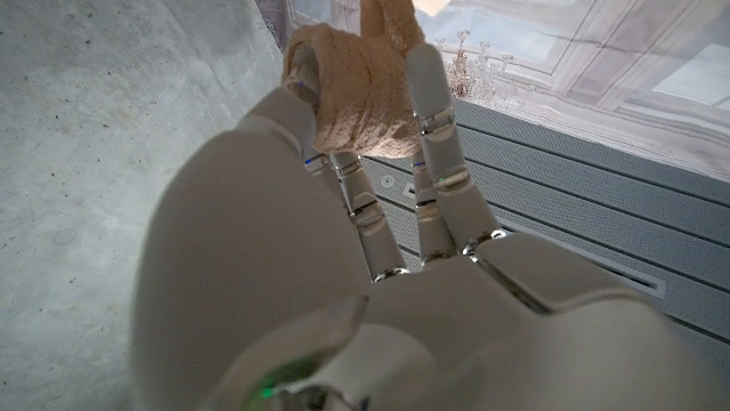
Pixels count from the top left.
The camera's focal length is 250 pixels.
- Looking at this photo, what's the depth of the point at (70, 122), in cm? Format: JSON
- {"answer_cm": 65.0}
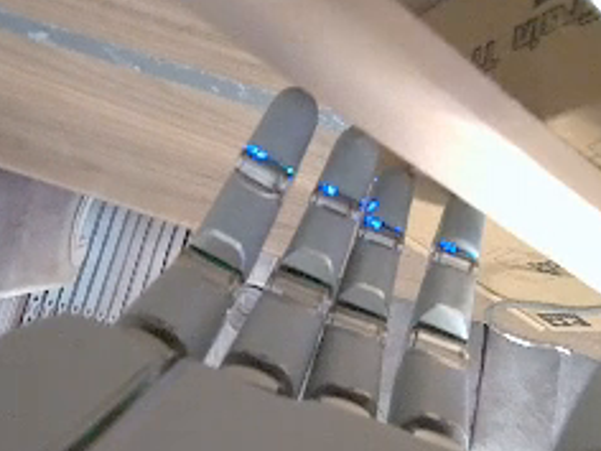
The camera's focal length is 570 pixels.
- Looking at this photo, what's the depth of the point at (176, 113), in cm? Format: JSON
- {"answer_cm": 36.5}
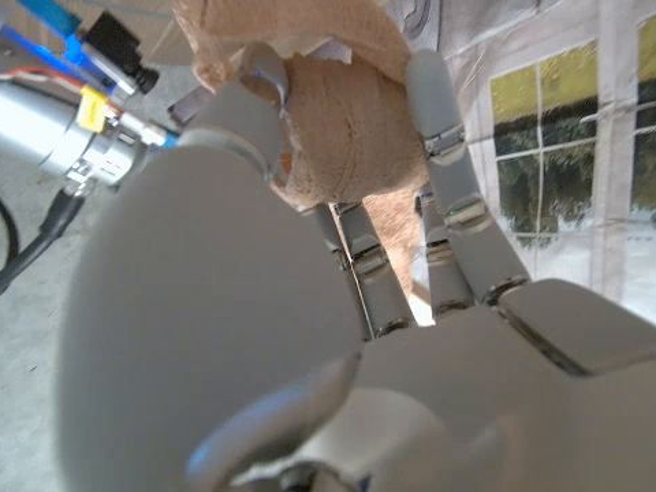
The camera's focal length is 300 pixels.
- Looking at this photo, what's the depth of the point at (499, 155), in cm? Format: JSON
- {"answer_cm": 52.6}
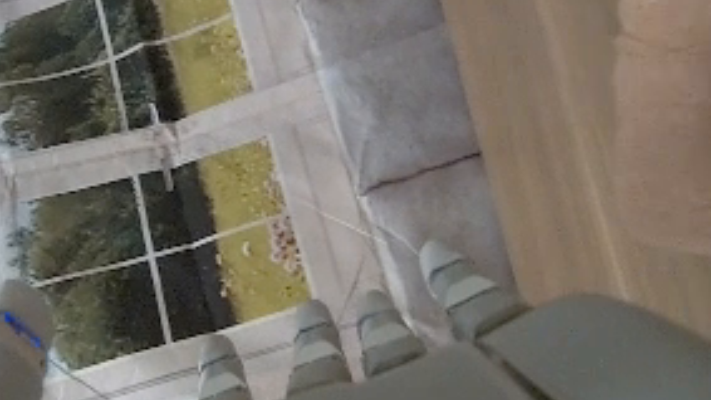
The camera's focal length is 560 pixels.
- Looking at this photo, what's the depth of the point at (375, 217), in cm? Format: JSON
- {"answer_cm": 49.4}
